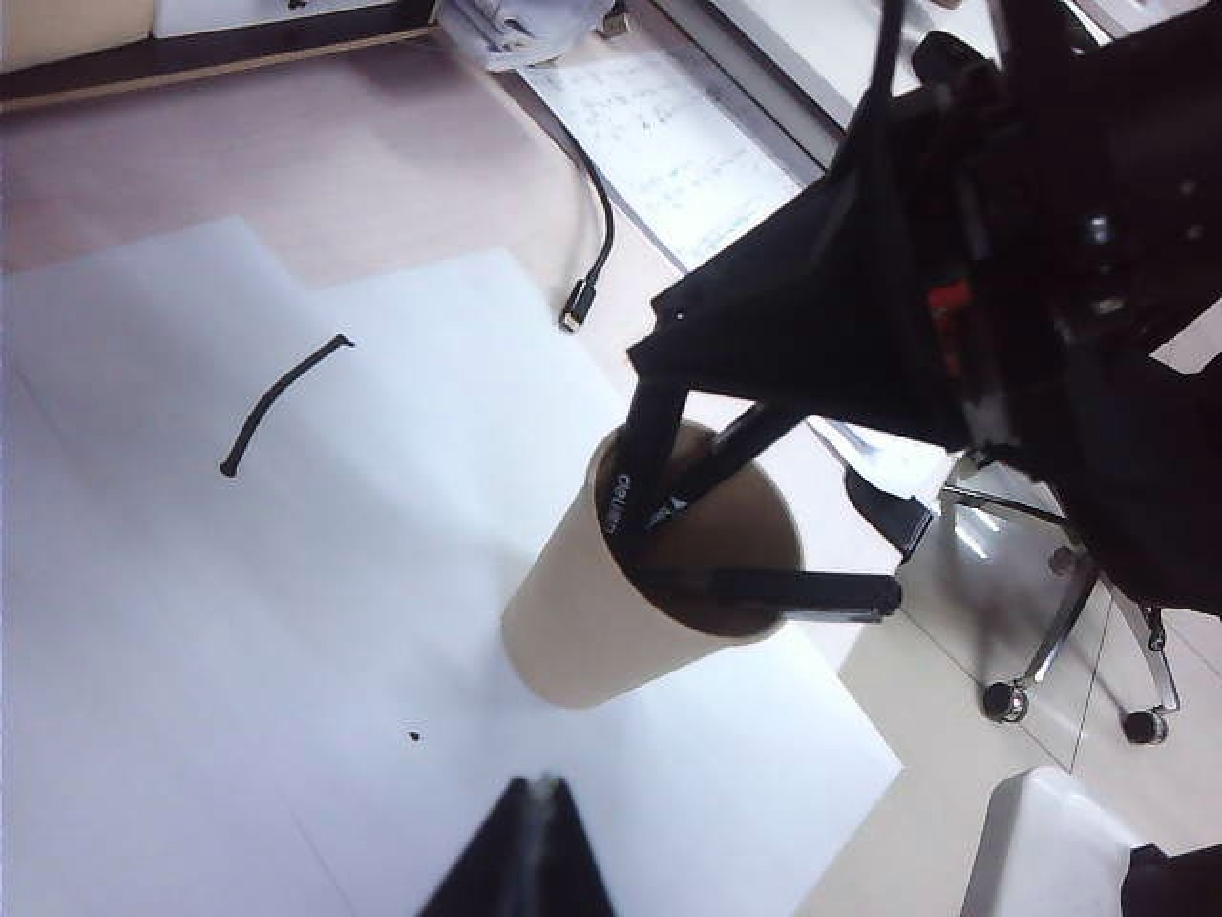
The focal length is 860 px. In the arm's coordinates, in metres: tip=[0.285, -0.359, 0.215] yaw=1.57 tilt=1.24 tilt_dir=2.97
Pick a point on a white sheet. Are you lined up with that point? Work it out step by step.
White sheet: pixel (231, 650)
Where the gripper would land if lowered vertically: below the image
Error right in the image: about -0.038 m
Error up in the image: about 0.091 m
Image right, in the arm's axes = (cos(yaw), sin(yaw)) = (cos(1.57), sin(1.57)) = (0.001, 1.000)
Image up, in the arm's axes = (-sin(yaw), cos(yaw)) = (-1.000, 0.001)
Move = error right * image right + error up * image up = -0.038 * (0.001, 1.000) + 0.091 * (-1.000, 0.001) = (-0.091, -0.038) m
New position = tip + move = (0.285, -0.359) + (-0.091, -0.038) = (0.194, -0.397) m
Length of the move = sqrt((-0.091)^2 + (-0.038)^2) = 0.099 m
Lined up (within 0.02 m)? 0.099 >= 0.02, so no
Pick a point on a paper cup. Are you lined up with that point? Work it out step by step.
Paper cup: pixel (587, 639)
Where the gripper would land if lowered vertically: below the image
Error right in the image: about 0.058 m
Error up in the image: about 0.095 m
Image right, in the arm's axes = (cos(yaw), sin(yaw)) = (cos(1.57), sin(1.57)) = (0.001, 1.000)
Image up, in the arm's axes = (-sin(yaw), cos(yaw)) = (-1.000, 0.001)
Move = error right * image right + error up * image up = 0.058 * (0.001, 1.000) + 0.095 * (-1.000, 0.001) = (-0.095, 0.058) m
New position = tip + move = (0.285, -0.359) + (-0.095, 0.058) = (0.190, -0.301) m
Length of the move = sqrt((-0.095)^2 + 0.058^2) = 0.111 m
Lined up (within 0.02 m)? 0.111 >= 0.02, so no
